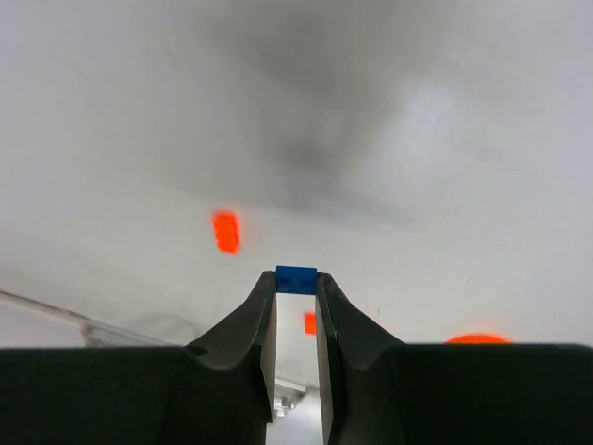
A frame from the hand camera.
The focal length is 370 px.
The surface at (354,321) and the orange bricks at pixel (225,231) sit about 11.6 centimeters from each other.
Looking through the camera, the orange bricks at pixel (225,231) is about 19.5 centimeters away.
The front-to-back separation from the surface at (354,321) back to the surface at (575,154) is 4.3 centimeters.
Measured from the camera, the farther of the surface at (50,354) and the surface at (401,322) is the surface at (401,322).
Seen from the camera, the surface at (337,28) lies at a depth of 12.0 centimeters.
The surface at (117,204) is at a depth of 20.0 centimeters.
